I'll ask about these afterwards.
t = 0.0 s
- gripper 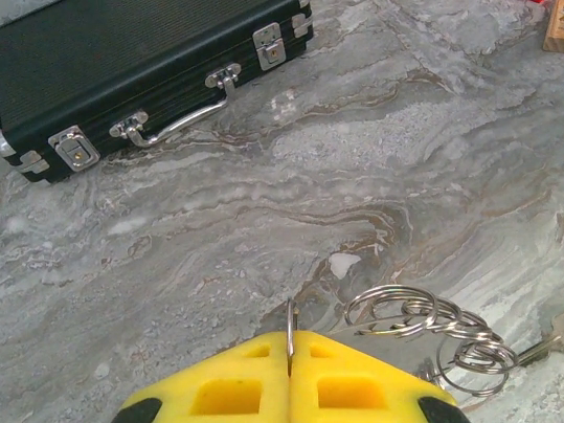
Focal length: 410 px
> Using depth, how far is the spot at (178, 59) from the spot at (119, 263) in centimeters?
17.5
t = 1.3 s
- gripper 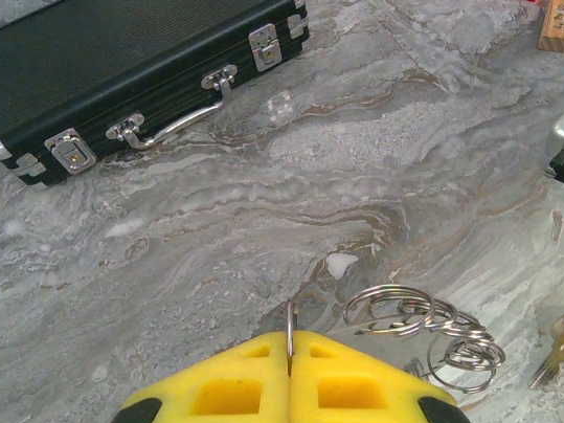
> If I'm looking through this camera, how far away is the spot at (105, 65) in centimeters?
35.1
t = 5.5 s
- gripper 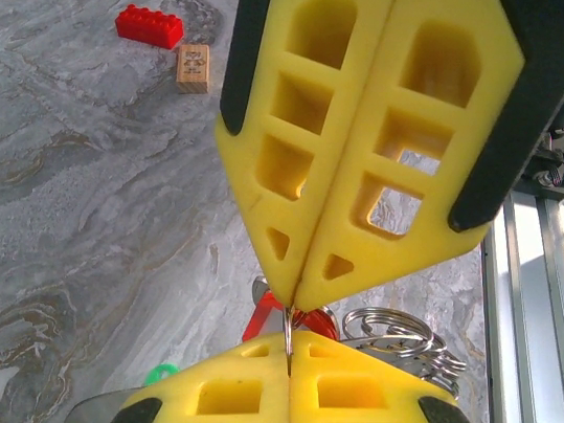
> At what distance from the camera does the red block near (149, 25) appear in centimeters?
42.3
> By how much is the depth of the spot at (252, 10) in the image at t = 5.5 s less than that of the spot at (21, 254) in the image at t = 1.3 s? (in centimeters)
27.6
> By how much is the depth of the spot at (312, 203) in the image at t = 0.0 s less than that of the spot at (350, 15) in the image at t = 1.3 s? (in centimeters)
11.9
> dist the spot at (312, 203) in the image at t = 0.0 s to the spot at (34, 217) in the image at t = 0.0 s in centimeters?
24.9
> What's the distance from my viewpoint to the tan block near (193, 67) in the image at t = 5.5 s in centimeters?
39.7
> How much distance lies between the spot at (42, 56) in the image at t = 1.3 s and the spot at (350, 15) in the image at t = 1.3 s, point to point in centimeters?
31.2
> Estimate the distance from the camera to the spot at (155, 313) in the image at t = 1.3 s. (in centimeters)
29.4
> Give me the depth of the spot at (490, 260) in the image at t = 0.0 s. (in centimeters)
27.2
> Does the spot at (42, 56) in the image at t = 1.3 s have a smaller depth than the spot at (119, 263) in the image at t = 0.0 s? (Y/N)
N
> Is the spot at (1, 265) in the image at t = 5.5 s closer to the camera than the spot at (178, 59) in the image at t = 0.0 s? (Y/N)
Y
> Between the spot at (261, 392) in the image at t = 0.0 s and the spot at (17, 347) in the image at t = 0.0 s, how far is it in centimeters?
30.6
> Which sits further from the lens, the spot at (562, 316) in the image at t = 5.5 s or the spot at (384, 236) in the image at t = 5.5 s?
spot at (562, 316) in the image at t = 5.5 s
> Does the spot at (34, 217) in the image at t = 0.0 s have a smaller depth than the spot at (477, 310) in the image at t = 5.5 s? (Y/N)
N
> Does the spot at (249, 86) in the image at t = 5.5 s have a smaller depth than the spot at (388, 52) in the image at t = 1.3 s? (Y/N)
Y
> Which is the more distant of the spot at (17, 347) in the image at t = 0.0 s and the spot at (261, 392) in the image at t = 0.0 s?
spot at (17, 347) in the image at t = 0.0 s
